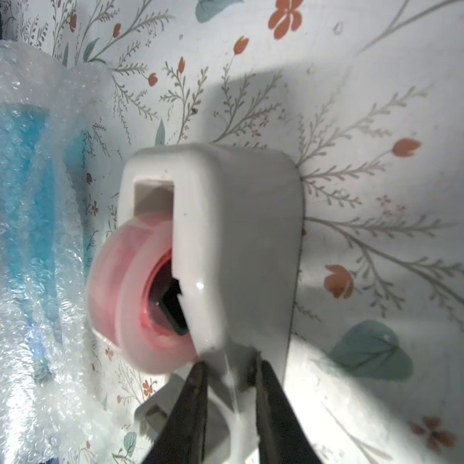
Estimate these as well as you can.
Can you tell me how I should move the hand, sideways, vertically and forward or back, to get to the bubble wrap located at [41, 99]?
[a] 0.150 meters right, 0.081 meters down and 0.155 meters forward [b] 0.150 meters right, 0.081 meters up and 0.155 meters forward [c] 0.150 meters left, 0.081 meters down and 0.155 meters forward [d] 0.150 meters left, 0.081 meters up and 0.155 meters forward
d
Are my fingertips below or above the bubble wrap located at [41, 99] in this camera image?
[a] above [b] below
b
